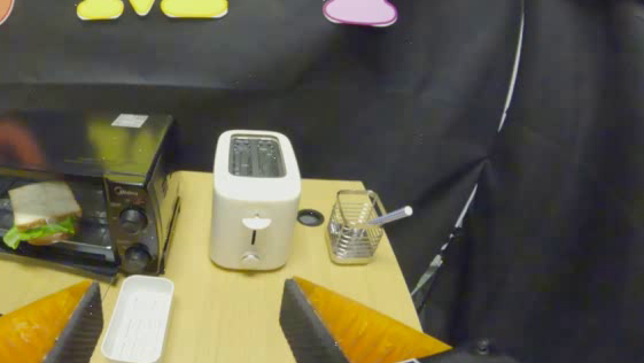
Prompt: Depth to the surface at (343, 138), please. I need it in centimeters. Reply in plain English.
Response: Seen from the camera, the surface at (343, 138) lies at a depth of 92 cm.

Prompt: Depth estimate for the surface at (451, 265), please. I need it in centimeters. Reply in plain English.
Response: In this image, the depth of the surface at (451, 265) is roughly 115 cm.

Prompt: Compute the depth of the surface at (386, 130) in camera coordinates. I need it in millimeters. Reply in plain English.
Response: The surface at (386, 130) is at a depth of 925 mm.

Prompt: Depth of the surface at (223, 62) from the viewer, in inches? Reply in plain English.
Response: The surface at (223, 62) appears at a camera distance of 30 in.

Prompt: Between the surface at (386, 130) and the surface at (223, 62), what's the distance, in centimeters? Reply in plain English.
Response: The distance of the surface at (386, 130) from the surface at (223, 62) is about 44 cm.

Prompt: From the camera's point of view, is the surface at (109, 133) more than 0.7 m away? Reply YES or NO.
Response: NO

